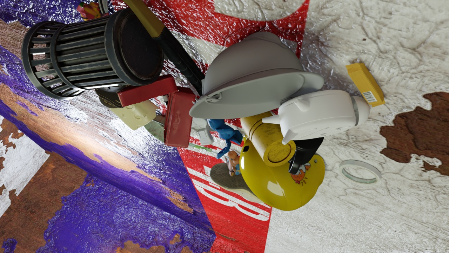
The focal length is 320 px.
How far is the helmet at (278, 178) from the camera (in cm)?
84.9
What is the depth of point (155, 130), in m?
1.047
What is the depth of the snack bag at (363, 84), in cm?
51.7
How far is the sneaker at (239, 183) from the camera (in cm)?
111.4
